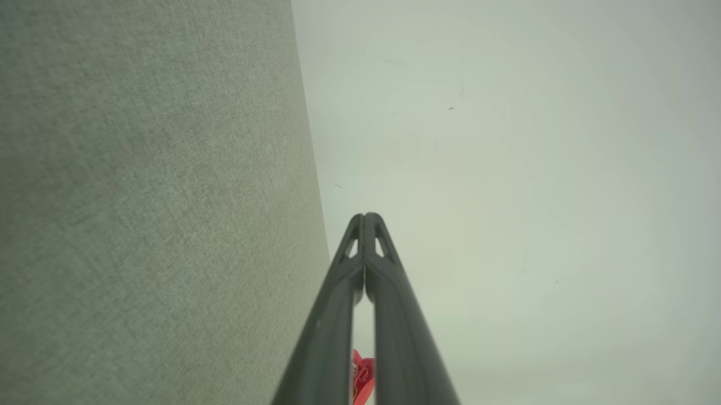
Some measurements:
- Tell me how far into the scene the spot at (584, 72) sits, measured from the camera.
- 39.8 centimetres or so.
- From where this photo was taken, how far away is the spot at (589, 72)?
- The spot at (589, 72) sits about 39.8 centimetres away.
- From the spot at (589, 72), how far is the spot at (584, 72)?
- approx 0.8 centimetres
